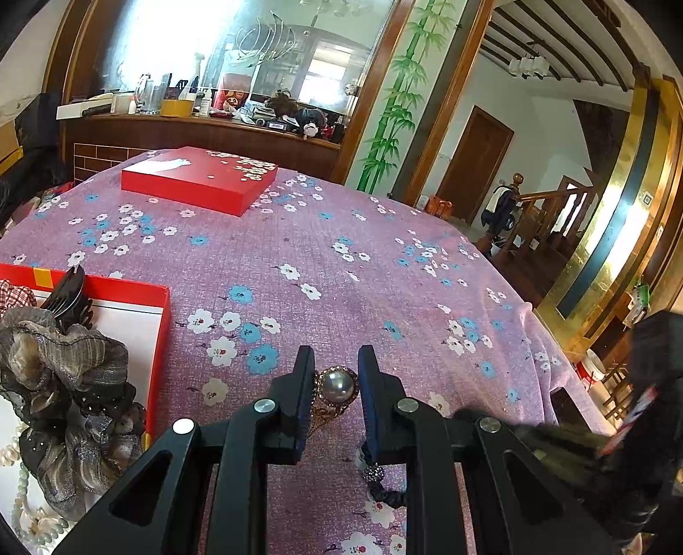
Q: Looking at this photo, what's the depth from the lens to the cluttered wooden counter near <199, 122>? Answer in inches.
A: 24.1in.
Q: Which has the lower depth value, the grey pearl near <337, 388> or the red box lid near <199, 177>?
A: The grey pearl.
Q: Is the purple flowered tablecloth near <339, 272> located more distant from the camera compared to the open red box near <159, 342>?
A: Yes.
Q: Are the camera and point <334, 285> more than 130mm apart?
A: Yes.
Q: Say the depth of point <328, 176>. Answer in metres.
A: 0.798m.
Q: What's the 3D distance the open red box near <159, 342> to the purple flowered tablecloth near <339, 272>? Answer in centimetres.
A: 22.4cm.
